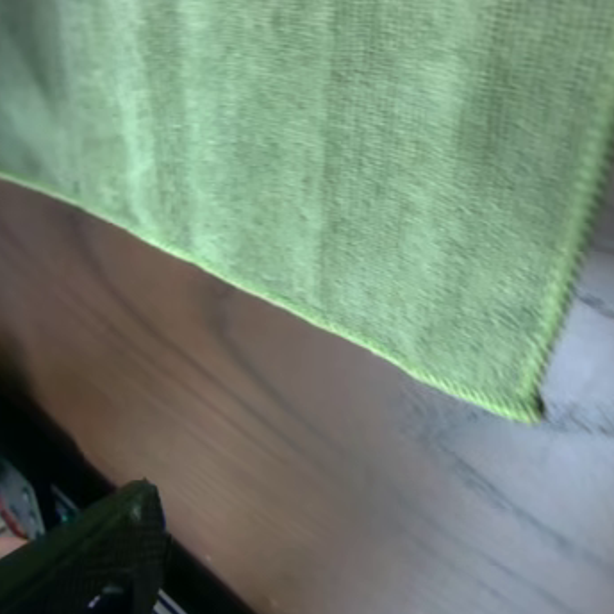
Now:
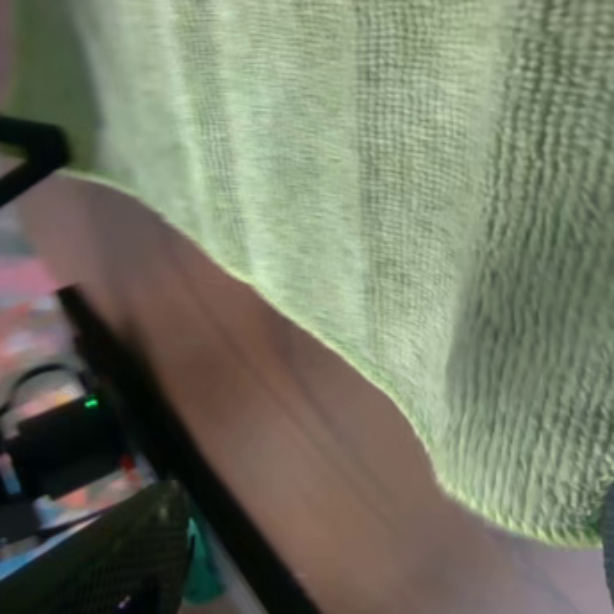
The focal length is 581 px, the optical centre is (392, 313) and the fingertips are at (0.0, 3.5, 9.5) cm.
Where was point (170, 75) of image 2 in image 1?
[119, 73]
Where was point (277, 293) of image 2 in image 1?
[223, 263]
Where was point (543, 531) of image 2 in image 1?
[488, 399]
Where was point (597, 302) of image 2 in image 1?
[522, 223]
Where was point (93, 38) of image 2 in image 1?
[8, 35]
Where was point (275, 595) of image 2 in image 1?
[183, 584]
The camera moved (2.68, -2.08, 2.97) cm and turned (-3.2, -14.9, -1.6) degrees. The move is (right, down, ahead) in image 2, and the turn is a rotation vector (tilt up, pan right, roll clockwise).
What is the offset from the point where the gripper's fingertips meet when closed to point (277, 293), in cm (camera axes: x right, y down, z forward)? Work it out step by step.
In image 1: (223, 263)
Lens distortion: small
Corrected for the turn = (223, 263) rotated by (3.2, 14.9, 1.6) degrees = (380, 230)
Shift in x = 380 - 277 = 103 px
Pixels from centre = 380 - 392 = -12 px
Depth = (focal length × move right - pixels from centre × move ahead) / shift = (581 × 2.68 - (-12) × 2.97) / 103 = (1557.08 - (-35.64)) / 103 = 1592.72 / 103 = 15.5 cm
Right of the camera = (x - centre x) × depth / focal length = (277 - 392) × 15.5 / 581 = -3.1 cm
Down from the camera = (y - centre y) × depth / focal length = (293 - 313) × 15.5 / 581 = -0.5 cm
Offset = (right, down, depth) - fingertips = (-3.1, -0.5, 15.5) - (0.0, 3.5, 9.5) = (-3.1, -4.0, 6.0) cm
Between the fingers? no
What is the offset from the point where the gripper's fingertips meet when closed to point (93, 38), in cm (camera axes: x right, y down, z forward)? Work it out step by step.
In image 1: (8, 35)
Lens distortion: small
Corrected for the turn = (8, 35) rotated by (3.2, 14.9, 1.6) degrees = (197, 23)
Shift in x = 197 - 93 = 104 px
Pixels from centre = 197 - 392 = -195 px
Depth = (focal length × move right - pixels from centre × move ahead) / shift = (581 × 2.68 - (-195) × 2.97) / 104 = (1557.08 - (-579.15)) / 104 = 2136.23 / 104 = 20.5 cm
Right of the camera ≈ -10.6 cm
Down from the camera ≈ -9.9 cm
Offset = (right, down, depth) - fingertips = (-10.6, -9.9, 20.5) - (0.0, 3.5, 9.5) = (-10.6, -13.4, 11.0) cm
Between the fingers? no
